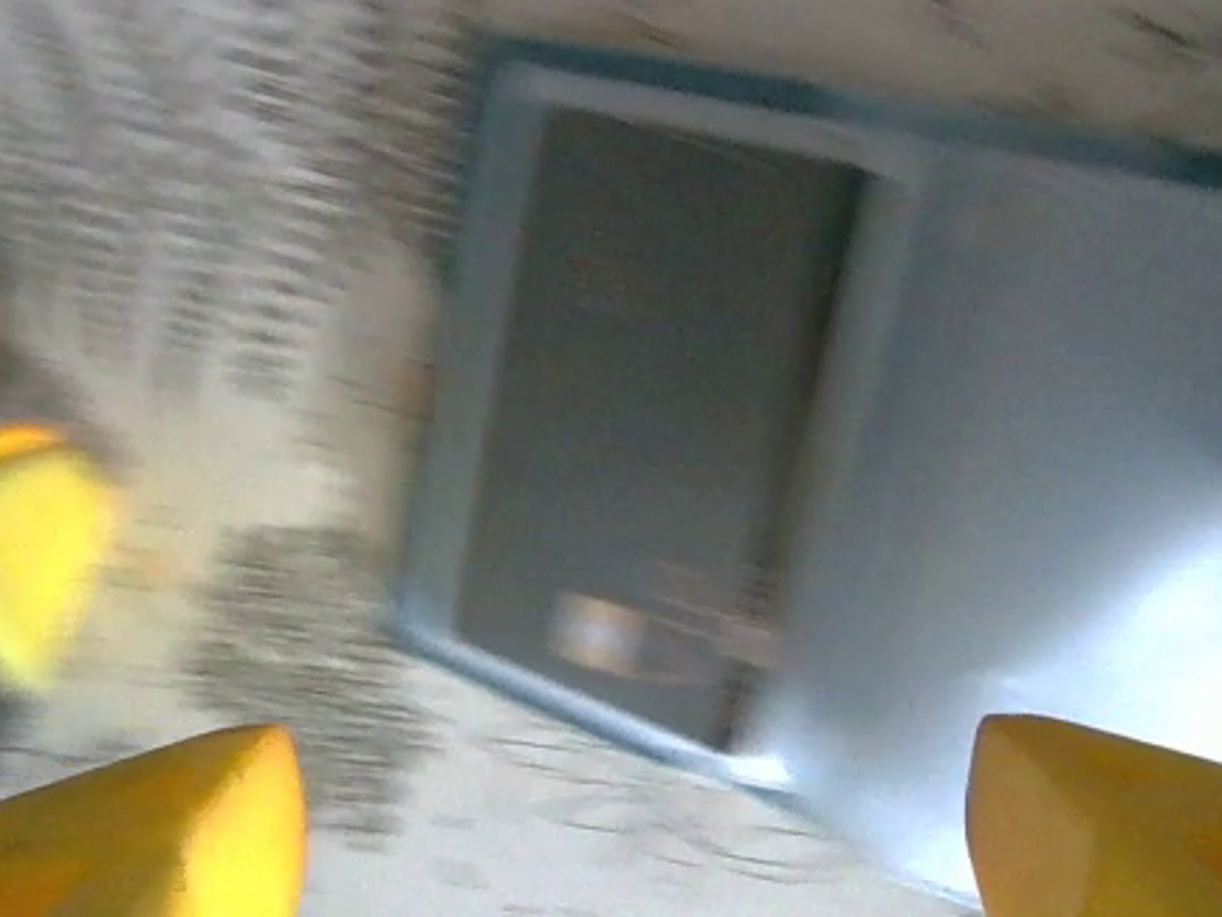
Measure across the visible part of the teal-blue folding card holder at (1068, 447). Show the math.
Actual size ≈ 10.1 cm
Edges: (914, 879), (1042, 142)
Size in pixels = √((1042 − 914)² + (879 − 142)²) = 748 px
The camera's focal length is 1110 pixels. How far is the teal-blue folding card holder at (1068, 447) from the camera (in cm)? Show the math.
Distance = focal length × actual size / size in pixels = 1110 × 10.1 / 748 = 15.0 cm
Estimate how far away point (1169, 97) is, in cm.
13.6
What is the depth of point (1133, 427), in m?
0.13
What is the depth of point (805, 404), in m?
0.15
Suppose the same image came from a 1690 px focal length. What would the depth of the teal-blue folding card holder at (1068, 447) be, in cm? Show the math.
Distance = focal length × actual size / size in pixels = 1690 × 10.1 / 748 = 22.8 cm
